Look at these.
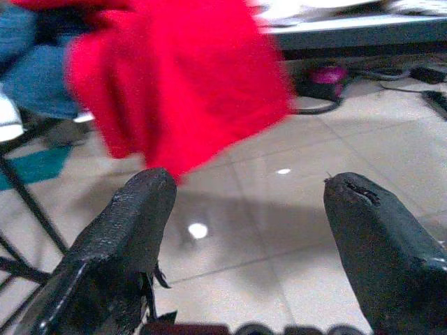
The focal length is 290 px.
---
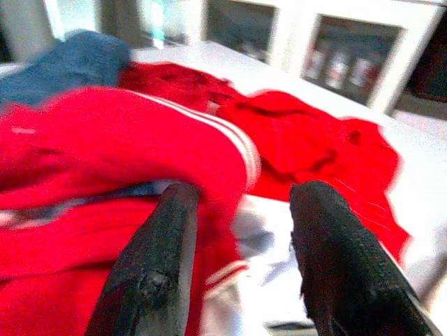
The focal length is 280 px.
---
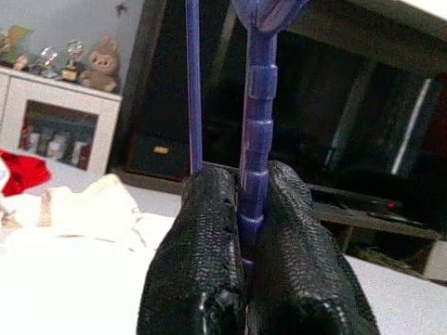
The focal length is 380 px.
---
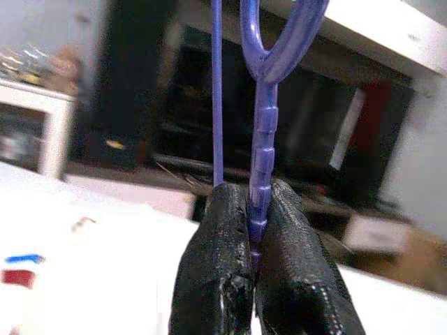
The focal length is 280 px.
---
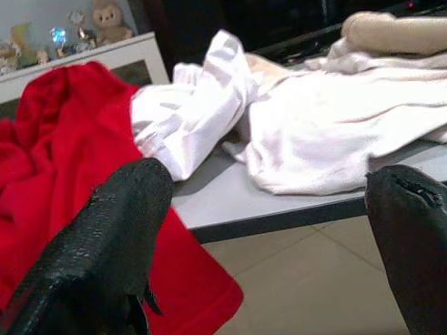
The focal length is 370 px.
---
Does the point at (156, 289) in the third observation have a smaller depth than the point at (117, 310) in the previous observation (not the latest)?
yes

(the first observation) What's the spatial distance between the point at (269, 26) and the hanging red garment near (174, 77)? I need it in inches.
4.5 inches

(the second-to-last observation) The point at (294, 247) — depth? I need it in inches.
2.5 inches

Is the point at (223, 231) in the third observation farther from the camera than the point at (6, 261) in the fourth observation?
no

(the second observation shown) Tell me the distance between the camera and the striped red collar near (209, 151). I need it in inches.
4.7 inches

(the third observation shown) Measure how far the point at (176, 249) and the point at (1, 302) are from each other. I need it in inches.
12.0 inches

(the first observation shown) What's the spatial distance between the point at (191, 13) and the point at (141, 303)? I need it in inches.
11.7 inches

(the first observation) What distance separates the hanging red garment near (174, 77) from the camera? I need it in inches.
11.4 inches

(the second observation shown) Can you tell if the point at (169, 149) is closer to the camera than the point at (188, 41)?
yes

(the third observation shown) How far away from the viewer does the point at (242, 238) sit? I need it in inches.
3.2 inches

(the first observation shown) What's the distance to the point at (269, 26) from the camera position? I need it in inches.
11.7 inches

